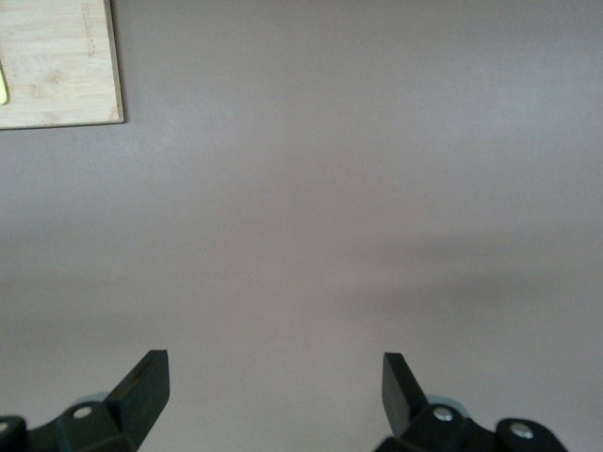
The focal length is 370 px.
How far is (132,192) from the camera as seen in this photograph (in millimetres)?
546

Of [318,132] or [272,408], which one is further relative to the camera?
[272,408]

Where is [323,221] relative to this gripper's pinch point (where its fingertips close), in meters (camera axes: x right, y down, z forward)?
(0.041, -0.068, 0.394)

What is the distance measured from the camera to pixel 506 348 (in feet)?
1.947

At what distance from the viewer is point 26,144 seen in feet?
1.747

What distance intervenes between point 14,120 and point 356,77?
1.614ft

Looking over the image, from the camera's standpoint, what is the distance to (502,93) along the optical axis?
20.96 inches

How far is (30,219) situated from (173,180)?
0.752 ft

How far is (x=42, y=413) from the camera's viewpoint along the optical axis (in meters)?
0.598

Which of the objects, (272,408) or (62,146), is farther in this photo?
(272,408)

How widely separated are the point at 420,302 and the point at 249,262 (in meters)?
0.279

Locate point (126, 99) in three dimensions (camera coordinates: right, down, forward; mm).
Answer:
(-257, -186, 525)

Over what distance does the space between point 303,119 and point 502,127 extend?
0.974 feet

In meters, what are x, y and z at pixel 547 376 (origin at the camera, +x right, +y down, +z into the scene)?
(0.407, 0.248, 0.602)

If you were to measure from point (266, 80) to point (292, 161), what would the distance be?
0.122 meters

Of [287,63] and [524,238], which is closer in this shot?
[287,63]

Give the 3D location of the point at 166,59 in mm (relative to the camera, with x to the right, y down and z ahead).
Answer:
(-197, -240, 518)

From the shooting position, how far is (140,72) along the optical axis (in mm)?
520

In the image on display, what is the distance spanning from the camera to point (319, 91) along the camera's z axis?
528 mm

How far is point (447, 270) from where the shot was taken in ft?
1.876

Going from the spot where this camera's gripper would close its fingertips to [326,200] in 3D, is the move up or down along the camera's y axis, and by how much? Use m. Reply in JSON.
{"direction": "up", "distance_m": 0.101}

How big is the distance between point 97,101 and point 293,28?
0.296 m

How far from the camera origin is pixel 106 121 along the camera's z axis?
0.516m

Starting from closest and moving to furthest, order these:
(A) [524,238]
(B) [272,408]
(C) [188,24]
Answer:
(C) [188,24]
(A) [524,238]
(B) [272,408]

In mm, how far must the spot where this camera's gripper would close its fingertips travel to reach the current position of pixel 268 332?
436

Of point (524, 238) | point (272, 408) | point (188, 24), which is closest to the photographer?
point (188, 24)

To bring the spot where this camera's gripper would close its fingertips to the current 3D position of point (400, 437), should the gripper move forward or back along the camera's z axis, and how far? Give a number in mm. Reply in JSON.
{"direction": "back", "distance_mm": 69}
